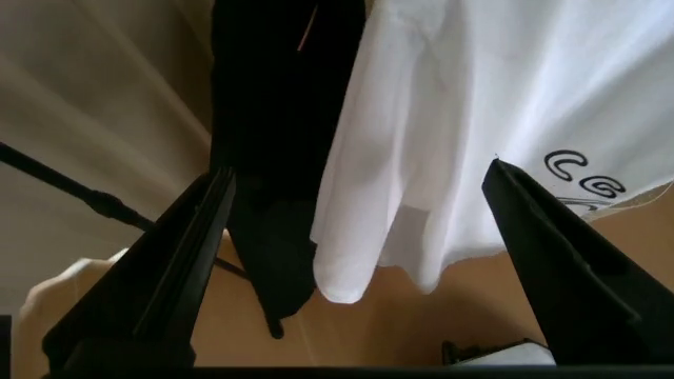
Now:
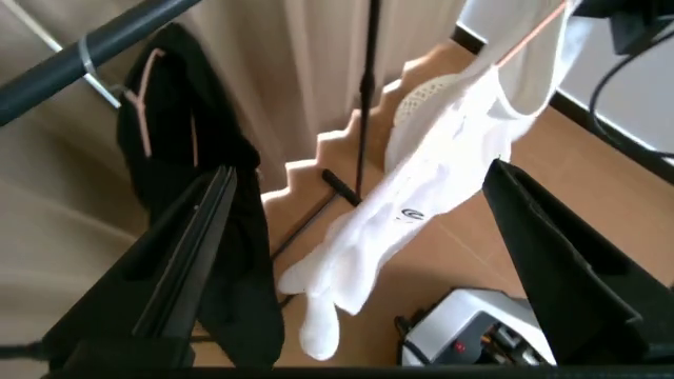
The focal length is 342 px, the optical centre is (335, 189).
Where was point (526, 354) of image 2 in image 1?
out of view
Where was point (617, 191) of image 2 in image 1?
out of view
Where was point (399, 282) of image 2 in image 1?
[463, 309]
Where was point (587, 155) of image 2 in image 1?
out of view
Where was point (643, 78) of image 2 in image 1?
out of view
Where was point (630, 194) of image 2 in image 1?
out of view
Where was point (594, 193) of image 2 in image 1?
out of view
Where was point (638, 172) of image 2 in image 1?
out of view
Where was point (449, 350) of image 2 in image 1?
out of view
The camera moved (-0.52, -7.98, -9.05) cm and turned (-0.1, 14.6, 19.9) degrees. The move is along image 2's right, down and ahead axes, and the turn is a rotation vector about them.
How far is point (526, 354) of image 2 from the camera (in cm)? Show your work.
In image 1: out of view, so can't triangulate
Depth: about 104.3 cm
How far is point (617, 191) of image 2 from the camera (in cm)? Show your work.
In image 1: out of view, so can't triangulate
Depth: about 141.1 cm
